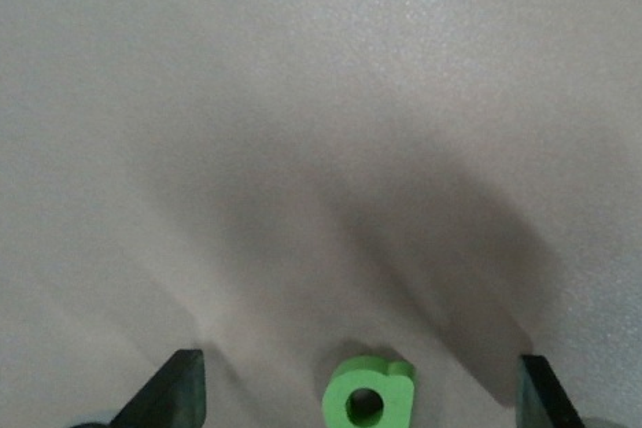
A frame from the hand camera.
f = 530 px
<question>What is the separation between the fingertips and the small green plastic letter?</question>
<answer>1.5 centimetres</answer>
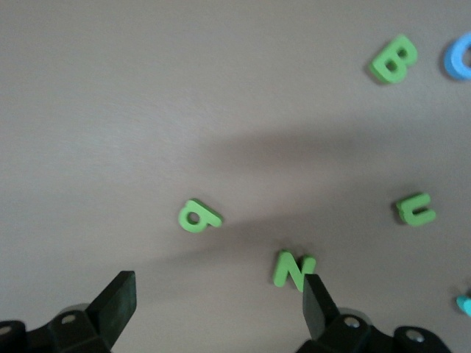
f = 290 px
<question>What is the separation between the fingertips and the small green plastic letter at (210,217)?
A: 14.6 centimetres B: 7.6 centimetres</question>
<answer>B</answer>
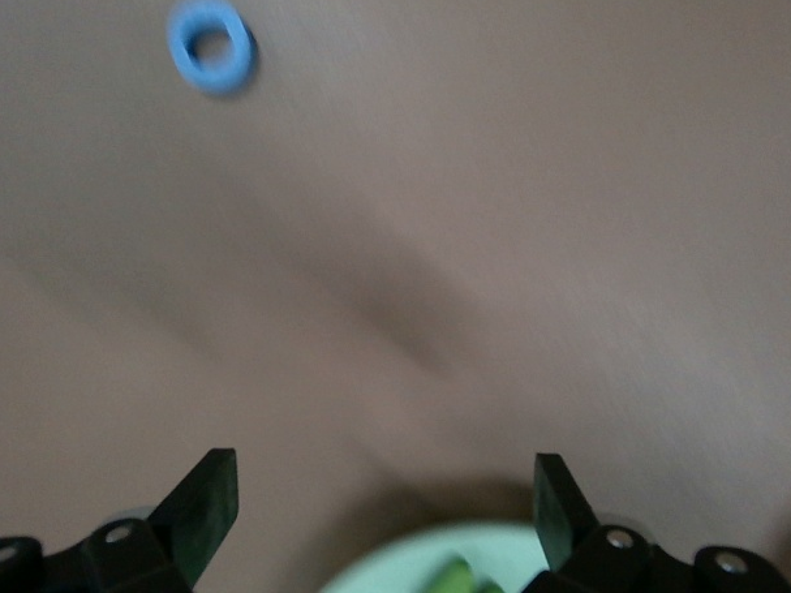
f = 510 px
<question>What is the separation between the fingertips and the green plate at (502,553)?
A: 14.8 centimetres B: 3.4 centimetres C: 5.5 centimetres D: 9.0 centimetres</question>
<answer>D</answer>
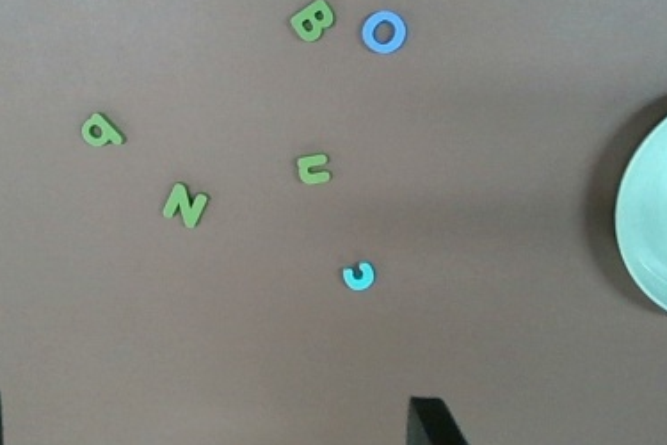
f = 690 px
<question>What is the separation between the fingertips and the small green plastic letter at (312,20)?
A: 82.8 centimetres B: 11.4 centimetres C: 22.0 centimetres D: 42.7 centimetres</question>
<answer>D</answer>
